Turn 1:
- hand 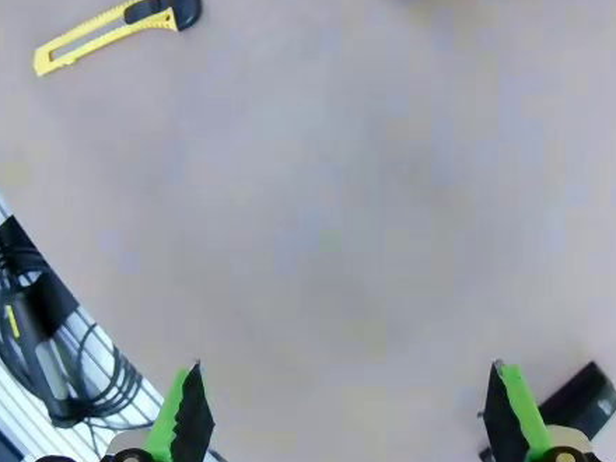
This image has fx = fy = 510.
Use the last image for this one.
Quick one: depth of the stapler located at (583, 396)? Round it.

32 cm

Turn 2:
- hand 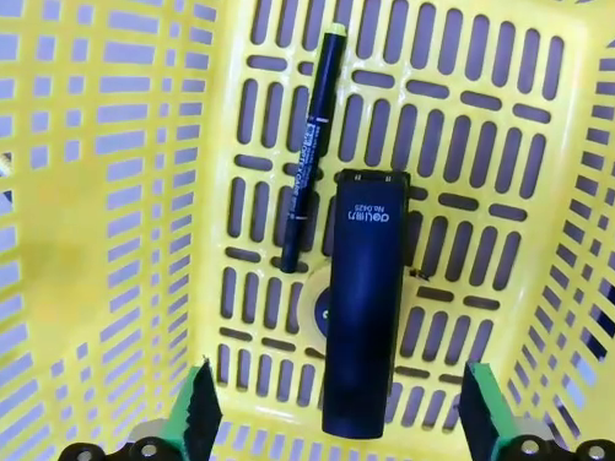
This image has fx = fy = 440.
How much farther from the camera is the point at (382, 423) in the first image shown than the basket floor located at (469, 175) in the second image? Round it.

16 cm

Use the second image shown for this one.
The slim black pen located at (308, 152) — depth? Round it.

22 cm

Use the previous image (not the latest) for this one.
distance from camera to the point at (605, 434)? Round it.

35 cm

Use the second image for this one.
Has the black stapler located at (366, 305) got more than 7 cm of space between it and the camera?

yes

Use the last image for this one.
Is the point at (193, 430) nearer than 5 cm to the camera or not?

no

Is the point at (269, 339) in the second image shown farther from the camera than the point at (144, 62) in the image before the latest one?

no

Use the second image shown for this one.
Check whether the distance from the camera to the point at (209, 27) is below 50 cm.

yes

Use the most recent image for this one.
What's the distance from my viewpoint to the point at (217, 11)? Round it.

20 cm

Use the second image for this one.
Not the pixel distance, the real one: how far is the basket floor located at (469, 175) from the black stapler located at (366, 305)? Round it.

9 cm

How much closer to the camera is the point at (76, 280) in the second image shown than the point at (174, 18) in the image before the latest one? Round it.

16 cm

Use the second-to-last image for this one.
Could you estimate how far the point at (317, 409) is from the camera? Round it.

38 cm

